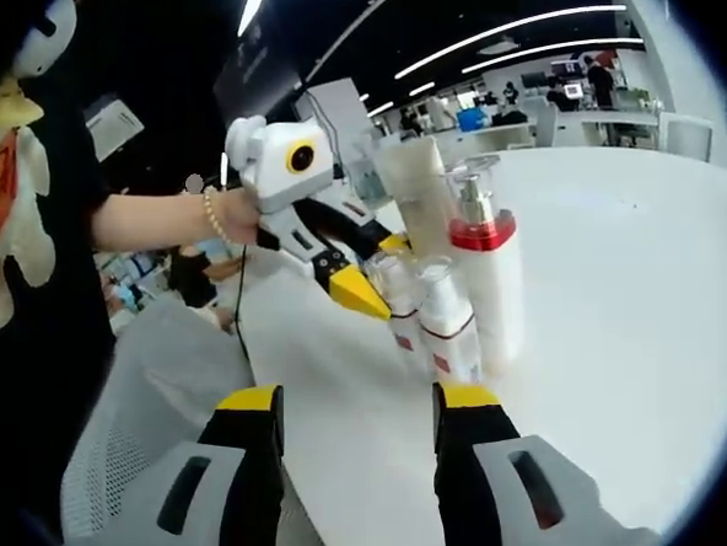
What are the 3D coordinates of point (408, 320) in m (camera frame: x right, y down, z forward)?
(0.031, 0.033, 0.176)

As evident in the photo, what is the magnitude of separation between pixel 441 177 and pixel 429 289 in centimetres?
7.2

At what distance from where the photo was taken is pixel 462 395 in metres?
0.084

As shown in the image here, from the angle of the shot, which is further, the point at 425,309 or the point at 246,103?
the point at 246,103

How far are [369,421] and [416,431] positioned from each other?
46 mm

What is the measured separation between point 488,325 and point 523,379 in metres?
0.067

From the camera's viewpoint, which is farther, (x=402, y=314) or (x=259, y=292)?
(x=259, y=292)

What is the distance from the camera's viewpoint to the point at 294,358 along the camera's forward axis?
1.072ft

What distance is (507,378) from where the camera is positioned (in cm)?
18.1

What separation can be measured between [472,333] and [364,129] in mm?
4616

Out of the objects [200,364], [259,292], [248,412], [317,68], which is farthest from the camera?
[317,68]

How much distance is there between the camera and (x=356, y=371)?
0.264 m

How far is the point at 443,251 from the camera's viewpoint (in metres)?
0.186

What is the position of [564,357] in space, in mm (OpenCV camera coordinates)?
(172, 72, 165)

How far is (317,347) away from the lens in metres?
0.329

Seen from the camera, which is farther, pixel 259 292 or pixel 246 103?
pixel 246 103

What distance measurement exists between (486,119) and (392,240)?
9.151ft

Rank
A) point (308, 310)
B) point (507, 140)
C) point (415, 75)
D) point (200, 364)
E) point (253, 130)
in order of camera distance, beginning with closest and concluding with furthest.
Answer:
point (253, 130)
point (200, 364)
point (308, 310)
point (507, 140)
point (415, 75)

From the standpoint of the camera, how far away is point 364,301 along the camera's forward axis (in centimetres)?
17.5

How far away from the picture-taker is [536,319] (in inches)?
8.50

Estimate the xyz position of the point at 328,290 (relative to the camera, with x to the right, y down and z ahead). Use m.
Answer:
(-0.025, 0.013, 0.184)

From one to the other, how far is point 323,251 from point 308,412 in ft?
0.549

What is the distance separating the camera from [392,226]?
61.8 centimetres
